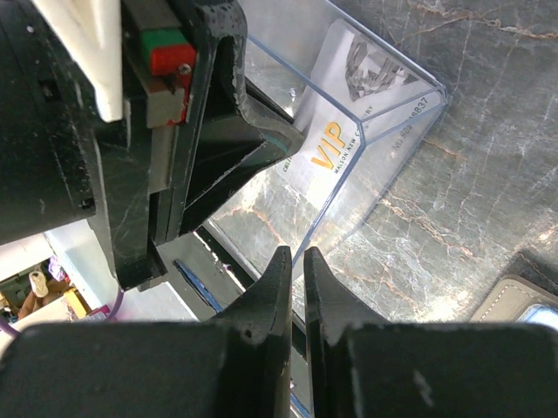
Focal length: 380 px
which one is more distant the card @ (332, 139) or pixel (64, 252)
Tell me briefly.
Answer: Pixel (64, 252), by depth.
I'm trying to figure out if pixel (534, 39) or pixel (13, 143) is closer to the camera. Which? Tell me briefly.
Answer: The closer one is pixel (13, 143).
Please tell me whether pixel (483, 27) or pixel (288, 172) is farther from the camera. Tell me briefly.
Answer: Pixel (288, 172) is further.
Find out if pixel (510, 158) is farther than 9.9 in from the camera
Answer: Nope.
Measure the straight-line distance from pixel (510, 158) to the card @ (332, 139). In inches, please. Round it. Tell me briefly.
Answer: It comes to 3 in.
